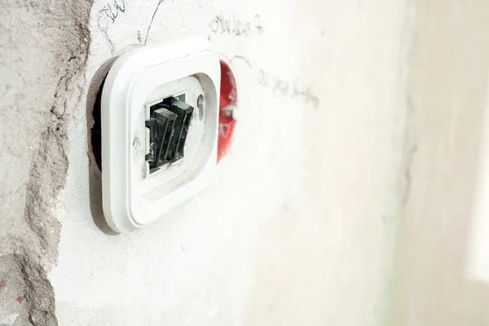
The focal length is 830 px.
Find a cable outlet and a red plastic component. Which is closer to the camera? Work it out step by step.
Cable outlet: pixel (157, 131), depth ≈ 35.2 cm
Red plastic component: pixel (224, 112), depth ≈ 44.5 cm
Comparison: 35.2 < 44.5
Answer: cable outlet
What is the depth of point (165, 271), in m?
0.403
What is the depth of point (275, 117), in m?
0.497
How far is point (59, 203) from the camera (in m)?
0.334
